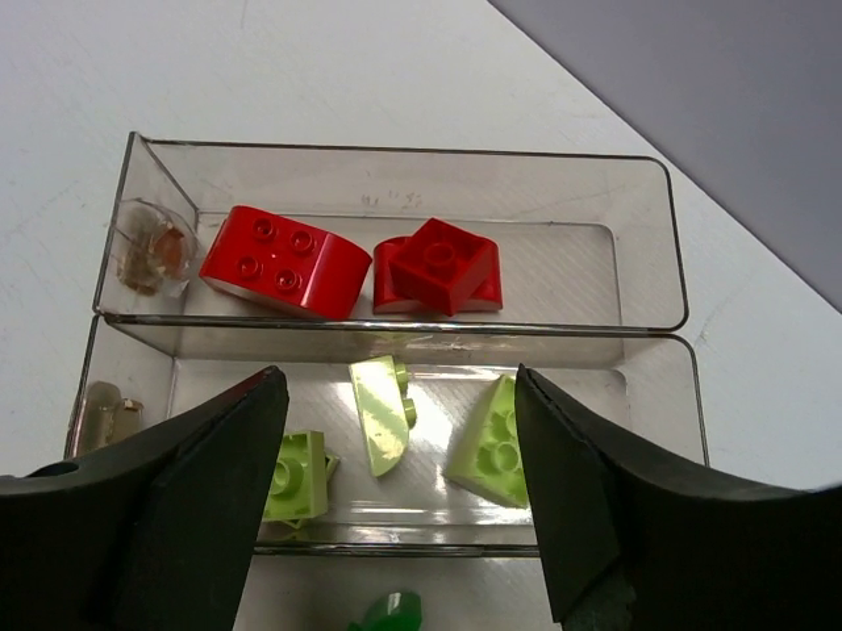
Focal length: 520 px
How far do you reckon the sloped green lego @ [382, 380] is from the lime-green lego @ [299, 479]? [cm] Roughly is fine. Close to 5 cm.
